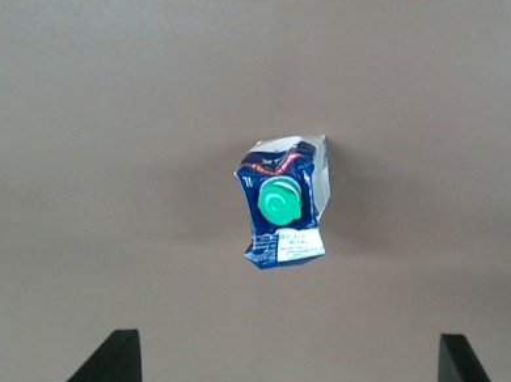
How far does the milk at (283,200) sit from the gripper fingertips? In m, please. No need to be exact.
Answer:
0.19
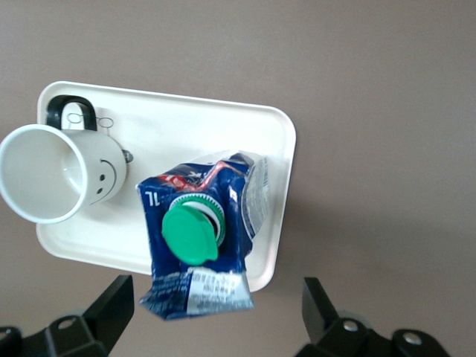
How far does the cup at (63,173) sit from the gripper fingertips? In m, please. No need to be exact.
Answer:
0.26
